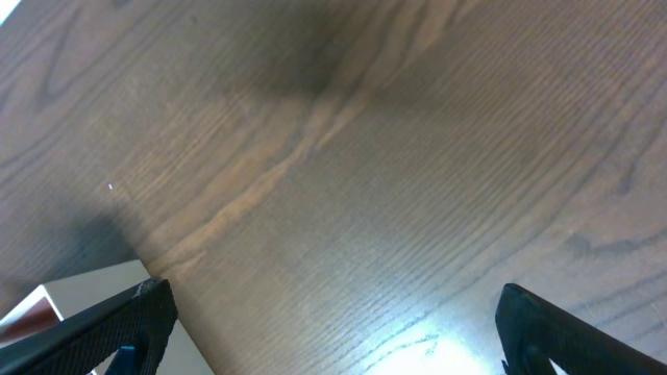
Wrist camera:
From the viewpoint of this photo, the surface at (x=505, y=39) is 26 cm away.
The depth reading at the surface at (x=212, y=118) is 32 cm.
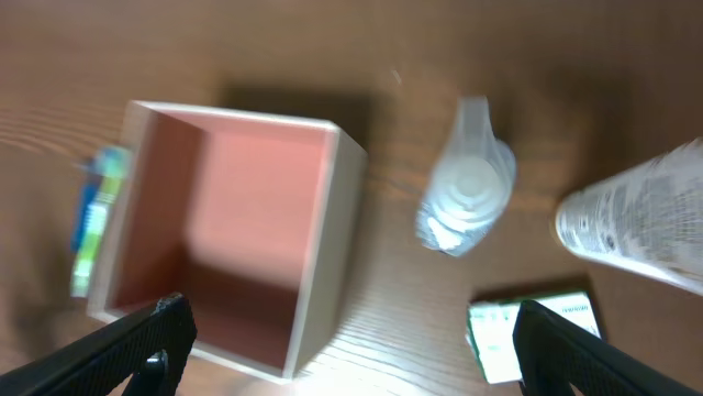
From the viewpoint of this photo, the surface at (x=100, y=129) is 45 cm away.
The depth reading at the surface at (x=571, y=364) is 7 cm.
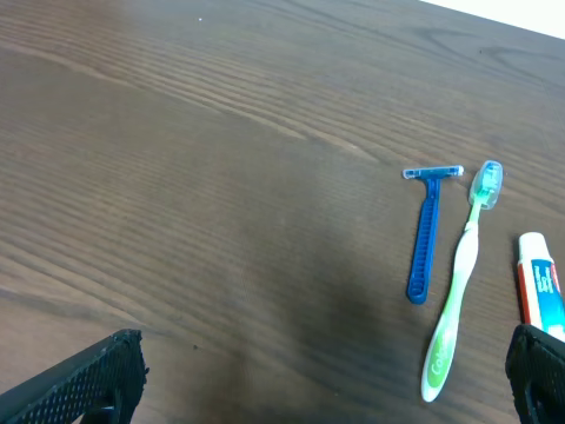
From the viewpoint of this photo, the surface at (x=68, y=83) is 34 cm away.
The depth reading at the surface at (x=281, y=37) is 41 cm.
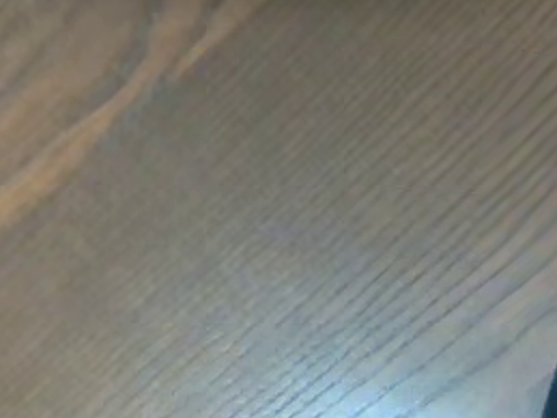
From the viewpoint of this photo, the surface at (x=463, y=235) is 28 cm away.
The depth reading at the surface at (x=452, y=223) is 28 cm.
